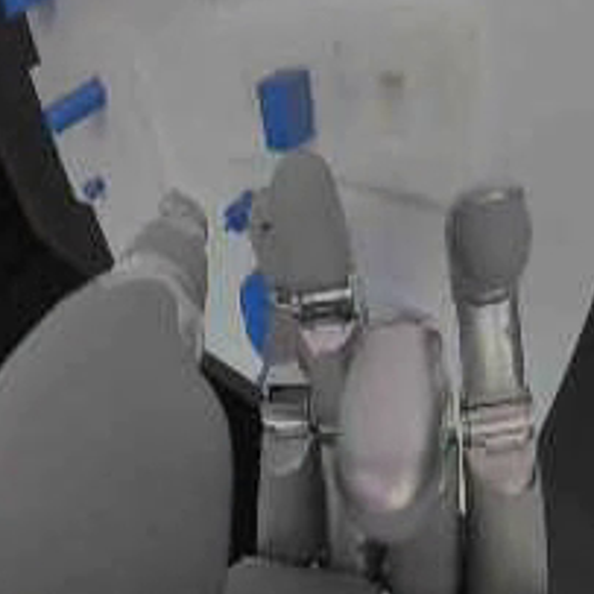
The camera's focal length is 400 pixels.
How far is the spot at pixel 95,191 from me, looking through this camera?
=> 26.5 cm or so.
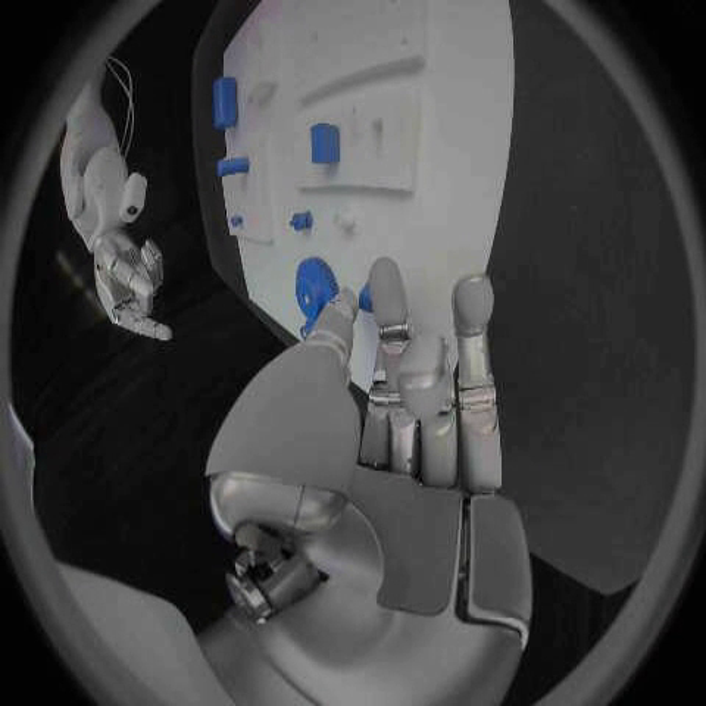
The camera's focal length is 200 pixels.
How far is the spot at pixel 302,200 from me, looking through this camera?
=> 17.0 cm or so.
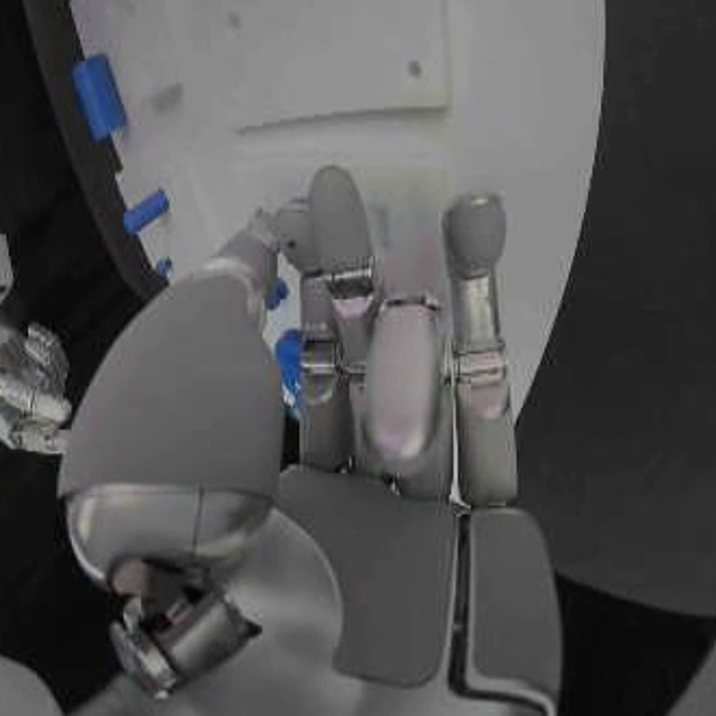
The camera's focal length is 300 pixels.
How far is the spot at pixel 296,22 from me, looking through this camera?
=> 8.1 cm or so.
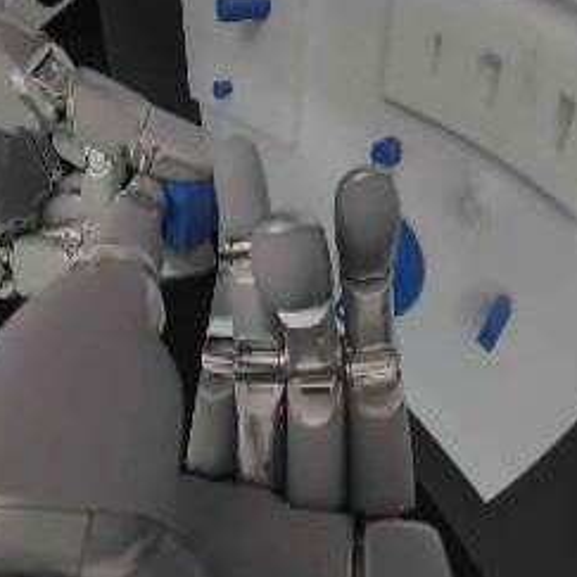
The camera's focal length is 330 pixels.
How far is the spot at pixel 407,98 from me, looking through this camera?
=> 16.2 cm or so.
